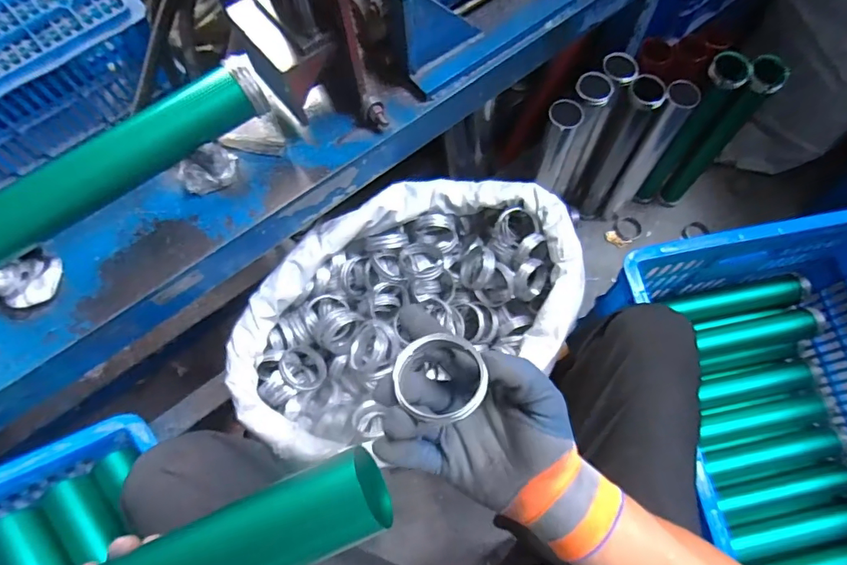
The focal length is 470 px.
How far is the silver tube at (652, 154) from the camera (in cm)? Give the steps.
Endpoints: (690, 82), (615, 216)
True size ≈ 29.1 cm
Apparent size = √((690 − 615)² + (216 − 82)²) = 154 px
Distance = focal length × true size / apparent size = 470 × 29.1 / 154 = 88.8 cm
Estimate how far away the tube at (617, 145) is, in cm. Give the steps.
Endpoints: (656, 76), (579, 211)
True size ≈ 30.3 cm
Apparent size = √((656 − 579)² + (211 − 76)²) = 155 px
Distance = focal length × true size / apparent size = 470 × 30.3 / 155 = 91.9 cm
